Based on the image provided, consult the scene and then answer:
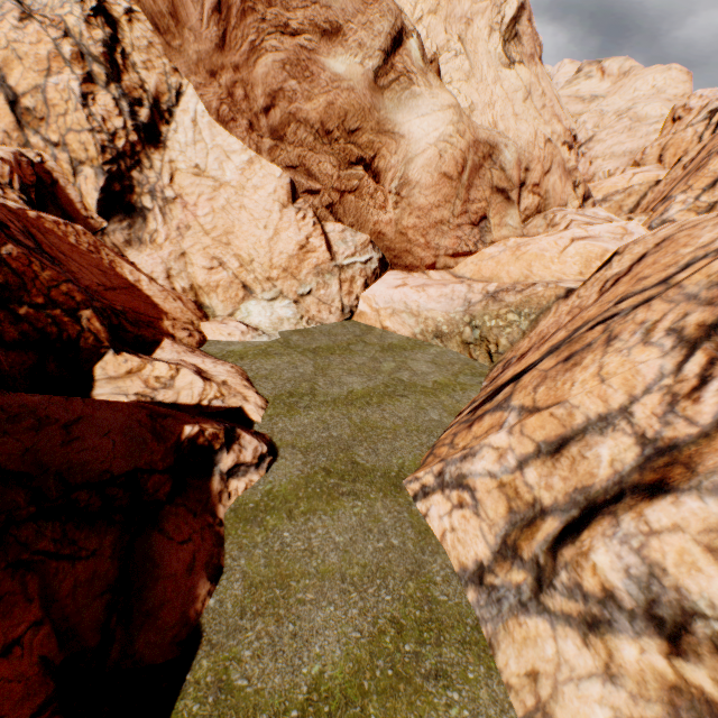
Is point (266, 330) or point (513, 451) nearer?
point (513, 451)

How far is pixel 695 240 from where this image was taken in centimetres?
727

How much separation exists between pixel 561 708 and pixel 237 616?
13.5 ft

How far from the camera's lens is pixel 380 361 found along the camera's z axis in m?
12.6

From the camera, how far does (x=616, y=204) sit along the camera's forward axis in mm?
32469

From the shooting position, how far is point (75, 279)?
974 centimetres

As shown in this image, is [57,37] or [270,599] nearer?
[270,599]

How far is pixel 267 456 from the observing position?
292 inches

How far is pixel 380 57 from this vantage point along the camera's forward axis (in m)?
14.4

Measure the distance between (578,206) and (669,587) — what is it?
24.7 meters

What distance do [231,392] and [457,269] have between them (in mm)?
13182

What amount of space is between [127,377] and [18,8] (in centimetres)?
1377

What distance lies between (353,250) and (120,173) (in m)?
9.32

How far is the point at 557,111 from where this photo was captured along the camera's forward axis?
70.5ft

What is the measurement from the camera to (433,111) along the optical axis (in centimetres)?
1515

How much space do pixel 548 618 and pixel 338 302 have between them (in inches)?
500

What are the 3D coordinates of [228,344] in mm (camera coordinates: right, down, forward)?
(-4394, -471, 12070)

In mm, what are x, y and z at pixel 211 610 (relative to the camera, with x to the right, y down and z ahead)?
(-2032, 3469, 4945)

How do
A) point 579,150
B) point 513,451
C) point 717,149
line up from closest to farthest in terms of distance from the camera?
point 513,451 < point 717,149 < point 579,150

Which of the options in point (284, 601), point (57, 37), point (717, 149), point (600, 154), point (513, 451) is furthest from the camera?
point (600, 154)

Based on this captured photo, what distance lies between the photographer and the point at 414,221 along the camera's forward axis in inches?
647

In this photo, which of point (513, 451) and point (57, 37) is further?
point (57, 37)

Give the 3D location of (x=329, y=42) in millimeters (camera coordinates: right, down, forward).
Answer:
(-1183, -12615, 14289)
